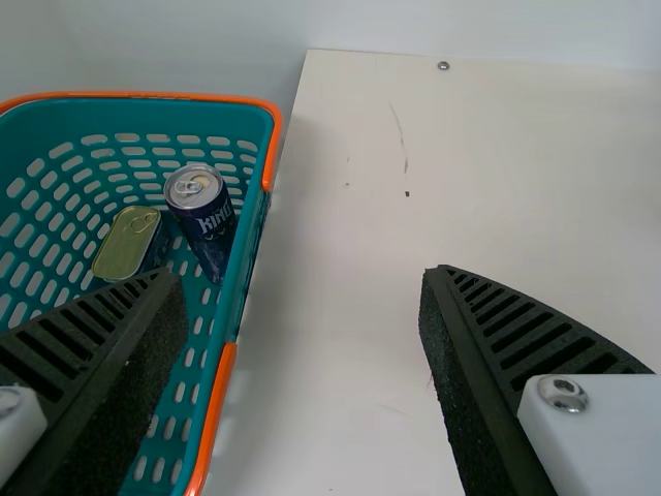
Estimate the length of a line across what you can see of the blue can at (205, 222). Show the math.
True size ≈ 5.3 cm
Opposite edges: (184, 234), (232, 208)
Apparent size = √((232 − 184)² + (234 − 208)²) = 55 px
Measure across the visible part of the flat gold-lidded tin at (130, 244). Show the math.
True size ≈ 6.8 cm
Opposite edges: (107, 233), (160, 259)
Apparent size = √((160 − 107)² + (259 − 233)²) = 59 px
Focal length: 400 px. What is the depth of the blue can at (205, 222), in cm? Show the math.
Distance = focal length × true size ÷ apparent size = 400 × 5.3 ÷ 55 = 38.5 cm
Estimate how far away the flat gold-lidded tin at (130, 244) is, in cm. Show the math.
Distance = focal length × true size ÷ apparent size = 400 × 6.8 ÷ 59 = 46.1 cm
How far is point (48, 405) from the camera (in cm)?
6.8
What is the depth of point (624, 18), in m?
0.440
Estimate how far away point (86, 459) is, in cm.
6.7
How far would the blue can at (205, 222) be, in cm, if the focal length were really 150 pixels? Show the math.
Distance = focal length × true size ÷ apparent size = 150 × 5.3 ÷ 55 = 14.5 cm
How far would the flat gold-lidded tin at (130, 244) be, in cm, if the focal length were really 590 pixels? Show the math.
Distance = focal length × true size ÷ apparent size = 590 × 6.8 ÷ 59 = 68.0 cm
